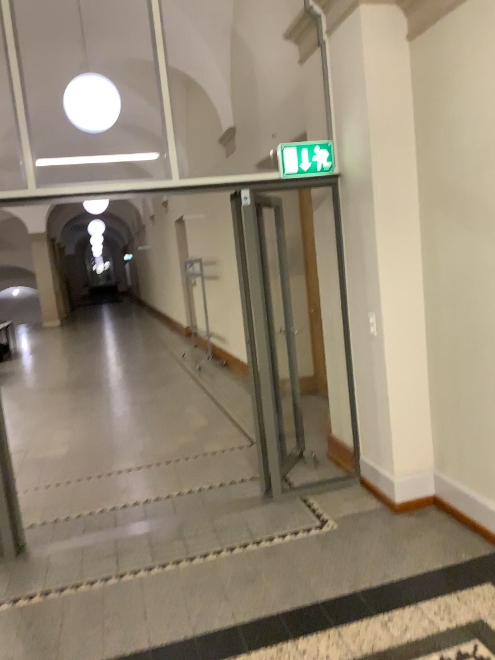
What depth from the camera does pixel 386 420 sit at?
11.3 ft

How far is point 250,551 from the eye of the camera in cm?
310

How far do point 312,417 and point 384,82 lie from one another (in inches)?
113

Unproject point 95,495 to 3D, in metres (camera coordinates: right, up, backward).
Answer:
(-1.14, -1.30, -4.12)

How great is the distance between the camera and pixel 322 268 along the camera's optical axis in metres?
4.03

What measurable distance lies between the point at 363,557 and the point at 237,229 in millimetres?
2098

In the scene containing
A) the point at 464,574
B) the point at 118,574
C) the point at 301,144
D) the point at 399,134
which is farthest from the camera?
the point at 301,144

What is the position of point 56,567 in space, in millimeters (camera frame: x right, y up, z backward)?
(-1101, -1419, -3172)

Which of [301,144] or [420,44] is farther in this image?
[301,144]

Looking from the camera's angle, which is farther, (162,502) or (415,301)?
(162,502)

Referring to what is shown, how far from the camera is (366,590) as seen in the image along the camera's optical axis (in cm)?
266

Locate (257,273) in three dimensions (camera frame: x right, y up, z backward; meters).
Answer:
(0.08, 0.33, -3.68)

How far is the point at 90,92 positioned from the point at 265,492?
3.62 meters

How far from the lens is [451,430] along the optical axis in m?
3.23

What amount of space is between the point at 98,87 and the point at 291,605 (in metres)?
4.28

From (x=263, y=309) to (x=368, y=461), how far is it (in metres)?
1.29

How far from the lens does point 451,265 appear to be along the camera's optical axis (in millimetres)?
3072

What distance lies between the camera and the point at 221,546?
10.5ft

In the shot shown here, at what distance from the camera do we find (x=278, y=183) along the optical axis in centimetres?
352

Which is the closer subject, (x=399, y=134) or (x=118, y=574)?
(x=118, y=574)

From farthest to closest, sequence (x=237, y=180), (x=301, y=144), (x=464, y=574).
1. (x=301, y=144)
2. (x=237, y=180)
3. (x=464, y=574)

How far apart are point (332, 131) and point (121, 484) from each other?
3.03 m

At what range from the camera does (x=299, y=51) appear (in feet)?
11.5
